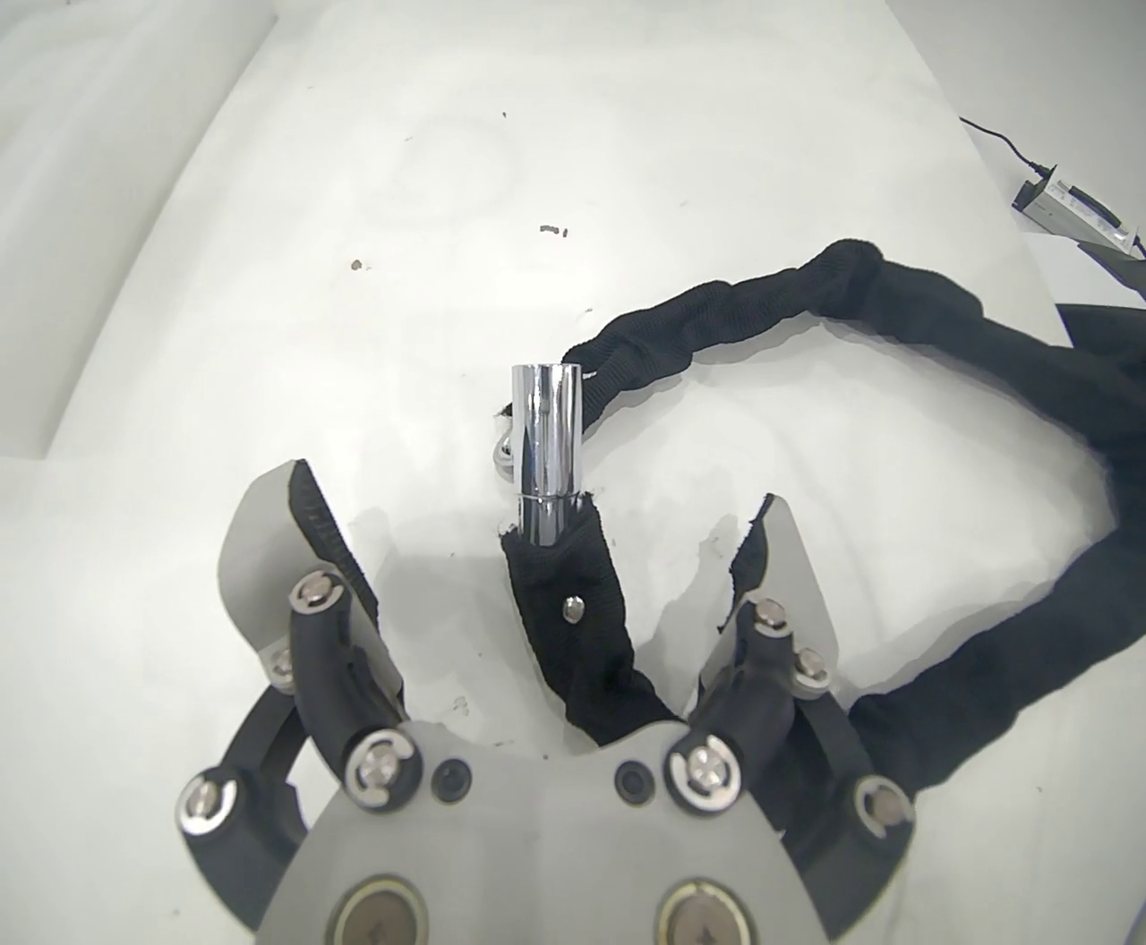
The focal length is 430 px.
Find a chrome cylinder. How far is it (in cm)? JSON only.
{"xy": [546, 439], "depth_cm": 11.4}
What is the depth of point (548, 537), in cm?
11.5
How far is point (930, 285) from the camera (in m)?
0.135
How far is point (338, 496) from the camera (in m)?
0.146
